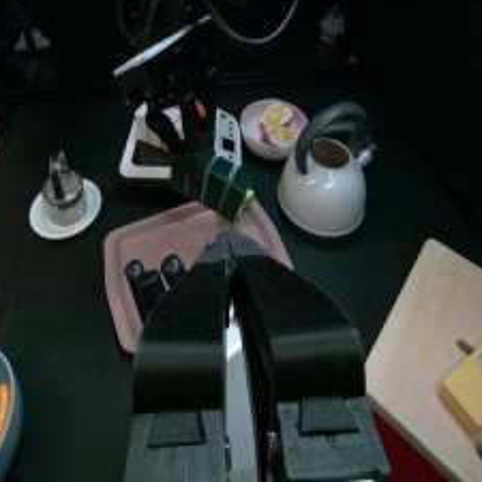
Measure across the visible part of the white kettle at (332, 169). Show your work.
Actual span: about 9.5 cm
Opposite edges: (288, 162), (362, 174)
Apparent span = sqrt((362 - 288)^2 + (174 - 162)^2) = 75 px
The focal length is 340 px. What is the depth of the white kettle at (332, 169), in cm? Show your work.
Distance from the camera = focal length * actual span / apparent span = 340 * 9.5 / 75 = 43.1 cm
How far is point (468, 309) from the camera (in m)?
0.247
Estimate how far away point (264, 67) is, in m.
0.702
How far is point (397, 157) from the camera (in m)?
0.561
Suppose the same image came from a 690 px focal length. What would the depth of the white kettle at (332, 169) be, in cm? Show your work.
Distance from the camera = focal length * actual span / apparent span = 690 * 9.5 / 75 = 87.4 cm
